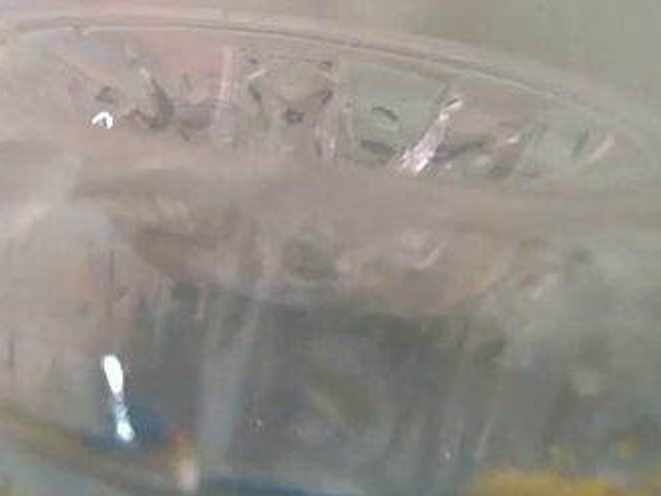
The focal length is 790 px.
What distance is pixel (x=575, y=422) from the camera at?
Roughly 23.4 cm.
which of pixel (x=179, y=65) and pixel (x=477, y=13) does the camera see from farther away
That's pixel (x=179, y=65).
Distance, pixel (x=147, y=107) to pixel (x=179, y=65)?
Looks like 1.7 cm.
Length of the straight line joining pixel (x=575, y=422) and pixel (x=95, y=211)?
Somewhere around 15.0 cm.
